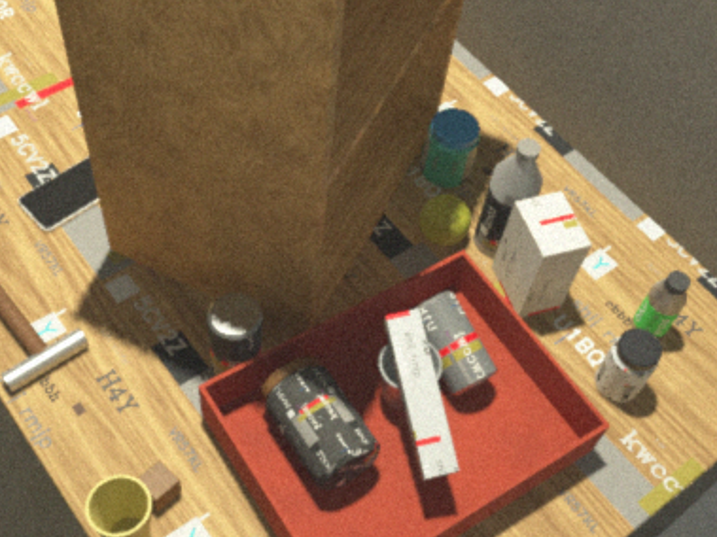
how far is it the box seen at 540,254 to the bottle seen at 506,193 around 0.10 meters
How much distance separates the camera from the bottle seen at 506,193? around 1.27 meters
Okay, pixel 86,171 versus the can seen at 454,343: which one's closer to the camera? the can seen at 454,343
What distance is there between pixel 171,242 and the phone seen at 61,197? around 0.23 meters
